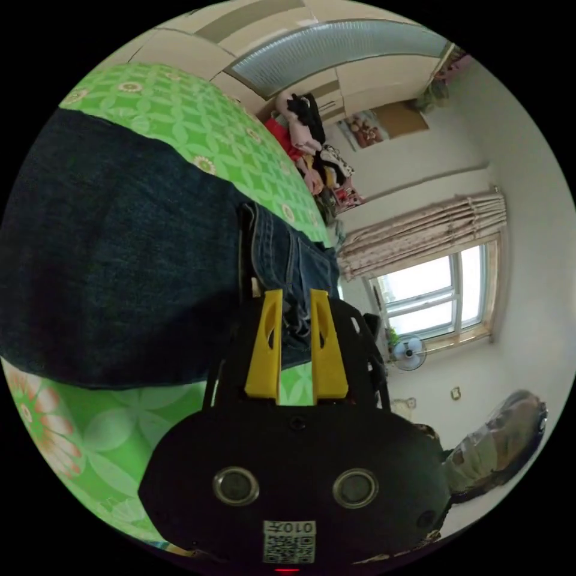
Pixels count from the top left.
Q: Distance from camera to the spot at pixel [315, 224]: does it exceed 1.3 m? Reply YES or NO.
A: NO
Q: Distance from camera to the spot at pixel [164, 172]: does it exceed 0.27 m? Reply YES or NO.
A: NO
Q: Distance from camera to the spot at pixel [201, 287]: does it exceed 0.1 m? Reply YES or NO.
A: YES
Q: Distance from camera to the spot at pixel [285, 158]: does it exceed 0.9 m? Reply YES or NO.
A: NO
